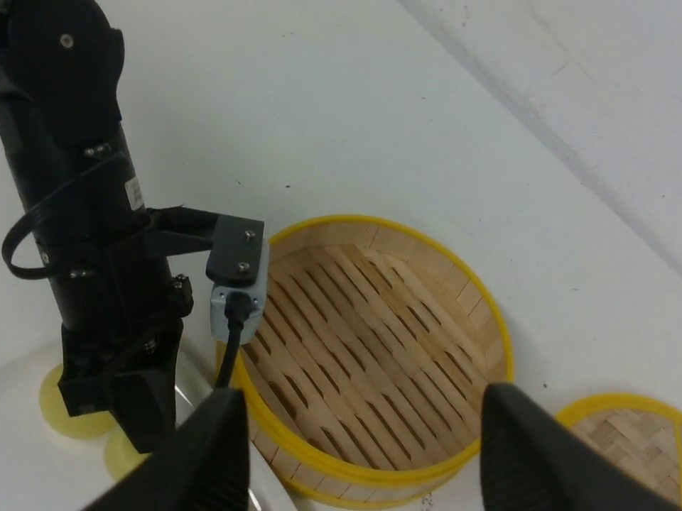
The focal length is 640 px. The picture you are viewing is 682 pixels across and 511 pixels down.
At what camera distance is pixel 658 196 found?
706mm

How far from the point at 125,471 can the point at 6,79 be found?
0.25 meters

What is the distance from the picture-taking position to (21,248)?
530 millimetres

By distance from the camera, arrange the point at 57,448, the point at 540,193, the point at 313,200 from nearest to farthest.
the point at 57,448, the point at 313,200, the point at 540,193

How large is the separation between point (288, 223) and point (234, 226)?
263 millimetres

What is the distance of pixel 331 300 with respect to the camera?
1.761ft

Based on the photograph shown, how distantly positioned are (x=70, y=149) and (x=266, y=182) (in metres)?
0.34

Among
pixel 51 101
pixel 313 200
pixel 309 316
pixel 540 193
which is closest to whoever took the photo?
pixel 51 101

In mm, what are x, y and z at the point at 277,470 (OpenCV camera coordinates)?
(-45, 151, 452)

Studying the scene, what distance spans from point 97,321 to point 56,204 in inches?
2.60

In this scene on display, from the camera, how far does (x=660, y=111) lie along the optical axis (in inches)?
26.52

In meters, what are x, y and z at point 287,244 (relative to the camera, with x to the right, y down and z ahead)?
(-0.044, -0.009, 0.533)

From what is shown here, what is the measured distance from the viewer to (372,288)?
55.4 cm

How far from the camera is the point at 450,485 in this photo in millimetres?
492

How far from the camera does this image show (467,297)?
0.55 meters

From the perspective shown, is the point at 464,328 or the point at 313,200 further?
the point at 313,200

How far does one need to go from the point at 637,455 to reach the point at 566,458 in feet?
1.60

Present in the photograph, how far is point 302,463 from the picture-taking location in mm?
418

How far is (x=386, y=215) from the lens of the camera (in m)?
0.65

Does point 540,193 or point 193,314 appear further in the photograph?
point 540,193

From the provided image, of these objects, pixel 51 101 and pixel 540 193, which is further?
pixel 540 193

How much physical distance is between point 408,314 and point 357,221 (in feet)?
0.30

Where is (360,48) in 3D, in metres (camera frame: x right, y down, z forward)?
(0.024, -0.260, 0.815)
